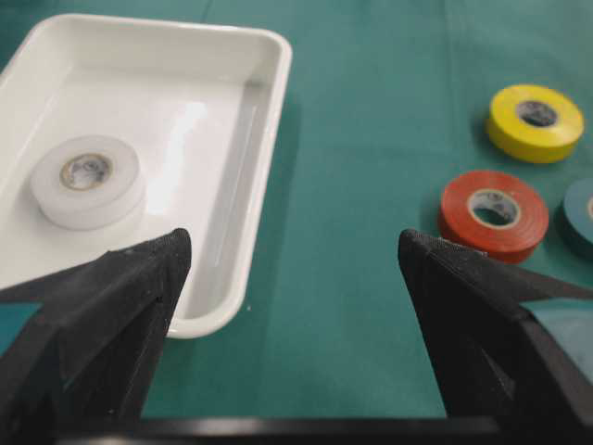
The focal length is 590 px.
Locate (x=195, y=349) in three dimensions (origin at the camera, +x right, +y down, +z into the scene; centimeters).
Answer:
(-5.7, 8.2, 36.6)

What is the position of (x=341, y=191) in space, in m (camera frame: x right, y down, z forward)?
(0.041, -0.020, 0.450)

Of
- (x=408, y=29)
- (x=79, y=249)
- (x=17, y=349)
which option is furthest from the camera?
(x=408, y=29)

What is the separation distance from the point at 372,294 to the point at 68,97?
31.3 cm

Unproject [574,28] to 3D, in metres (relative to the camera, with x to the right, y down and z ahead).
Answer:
(0.288, -0.192, 0.590)

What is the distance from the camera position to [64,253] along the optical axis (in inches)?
16.04

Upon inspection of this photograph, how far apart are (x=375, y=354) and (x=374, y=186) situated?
14.0 centimetres

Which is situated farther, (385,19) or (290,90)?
(385,19)

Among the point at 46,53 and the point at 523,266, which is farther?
the point at 46,53

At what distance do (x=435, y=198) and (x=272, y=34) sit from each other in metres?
0.196

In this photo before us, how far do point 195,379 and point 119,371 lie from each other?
23.4 cm

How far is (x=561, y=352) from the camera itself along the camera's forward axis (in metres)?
0.089

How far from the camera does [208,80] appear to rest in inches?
20.76

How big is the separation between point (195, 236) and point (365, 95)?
0.679ft

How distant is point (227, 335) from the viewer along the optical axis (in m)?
0.373

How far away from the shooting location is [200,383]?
0.353 meters

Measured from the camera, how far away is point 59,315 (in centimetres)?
9.6

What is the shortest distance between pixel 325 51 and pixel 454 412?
0.474m

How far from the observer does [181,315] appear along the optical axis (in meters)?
0.381

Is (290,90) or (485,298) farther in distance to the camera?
(290,90)

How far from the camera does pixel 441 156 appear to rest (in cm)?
47.5

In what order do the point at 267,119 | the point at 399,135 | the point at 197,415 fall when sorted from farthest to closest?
the point at 399,135, the point at 267,119, the point at 197,415

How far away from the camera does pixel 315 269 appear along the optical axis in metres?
0.405
